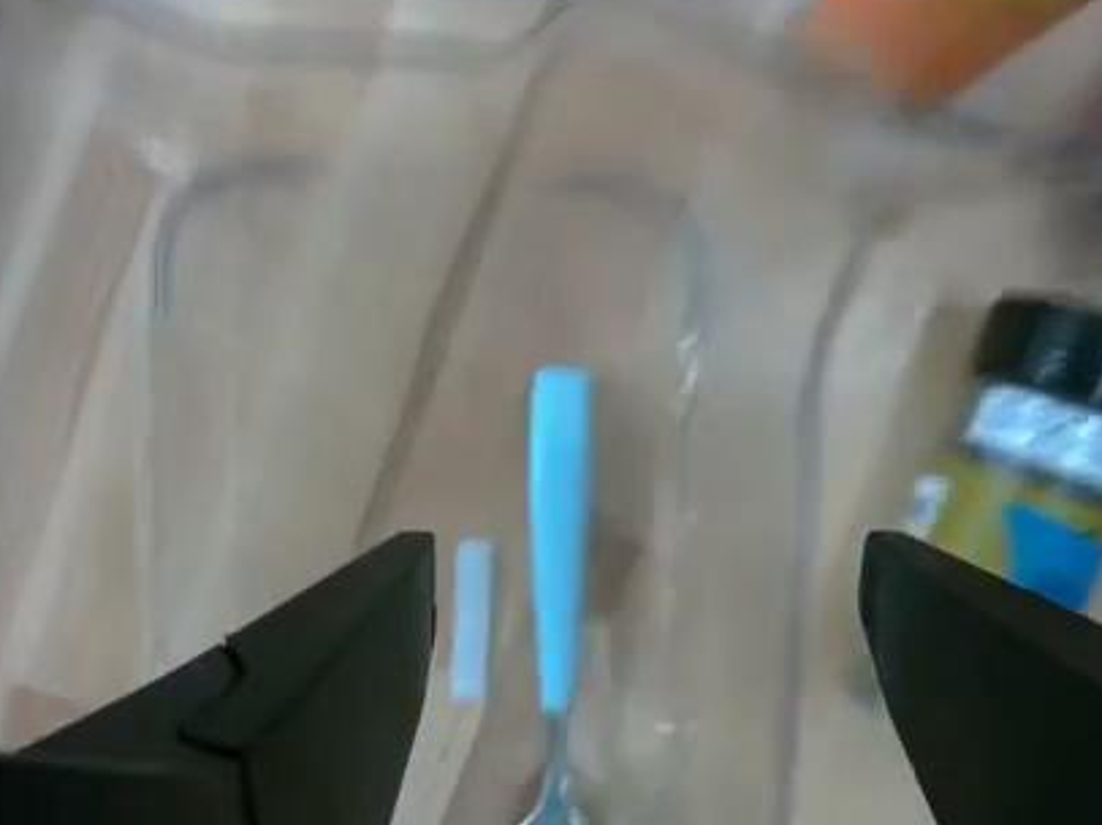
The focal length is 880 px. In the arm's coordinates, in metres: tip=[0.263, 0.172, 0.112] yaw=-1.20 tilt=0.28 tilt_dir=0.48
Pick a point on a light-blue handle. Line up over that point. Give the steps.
Light-blue handle: at (563, 381)
Where the gripper would land: (629, 451)
Offset right in the image: about -0.017 m
Offset up in the image: about 0.019 m
Image right, in the arm's axes = (cos(yaw), sin(yaw)) = (cos(-1.20), sin(-1.20)) = (0.362, -0.932)
Image up, in the arm's axes = (-sin(yaw), cos(yaw)) = (0.932, 0.362)
Move = offset right * image right + offset up * image up = -0.017 * (0.362, -0.932) + 0.019 * (0.932, 0.362) = (0.012, 0.023) m
Target = tip + move = (0.263, 0.172) + (0.012, 0.023) = (0.275, 0.195) m
Length of the move = sqrt(0.012^2 + 0.023^2) = 0.026 m
Lined up before the move (within 0.02 m)? 0.026 >= 0.02, so no
